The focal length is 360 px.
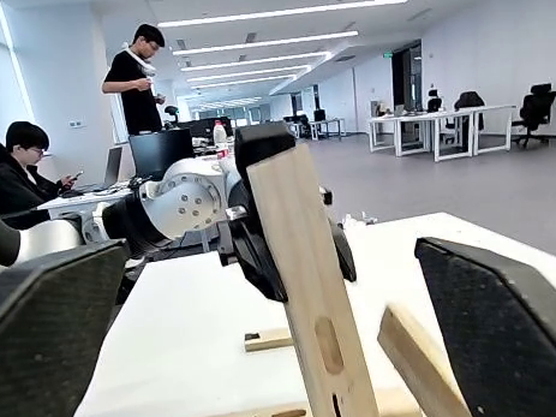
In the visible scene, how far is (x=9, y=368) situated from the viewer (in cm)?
6.2

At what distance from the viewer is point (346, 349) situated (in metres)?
0.23

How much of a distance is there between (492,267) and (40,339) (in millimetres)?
88

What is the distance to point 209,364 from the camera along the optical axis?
47.0 cm

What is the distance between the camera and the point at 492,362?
0.07 m

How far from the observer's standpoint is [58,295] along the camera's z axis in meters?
0.07

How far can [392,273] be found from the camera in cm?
64.2

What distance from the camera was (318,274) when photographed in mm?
228

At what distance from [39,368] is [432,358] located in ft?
0.79

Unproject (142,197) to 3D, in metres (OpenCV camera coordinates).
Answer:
(-0.135, -0.011, 0.358)

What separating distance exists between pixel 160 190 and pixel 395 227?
0.65m

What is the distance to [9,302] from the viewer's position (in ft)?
0.20

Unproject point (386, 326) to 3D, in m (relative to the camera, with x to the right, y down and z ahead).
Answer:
(0.082, 0.089, 0.275)

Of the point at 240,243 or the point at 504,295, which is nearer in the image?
the point at 504,295

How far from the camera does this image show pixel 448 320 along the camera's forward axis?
8.8 centimetres

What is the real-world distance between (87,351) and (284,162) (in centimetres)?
16.5

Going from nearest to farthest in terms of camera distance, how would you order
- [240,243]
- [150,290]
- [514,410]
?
[514,410], [240,243], [150,290]

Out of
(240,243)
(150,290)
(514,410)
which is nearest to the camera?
(514,410)

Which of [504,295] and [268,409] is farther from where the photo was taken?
[268,409]

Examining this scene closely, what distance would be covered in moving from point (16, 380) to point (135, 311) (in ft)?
2.08

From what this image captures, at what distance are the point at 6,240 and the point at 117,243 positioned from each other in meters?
0.36

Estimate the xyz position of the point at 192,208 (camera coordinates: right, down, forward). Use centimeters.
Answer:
(-8.2, 0.0, 34.7)
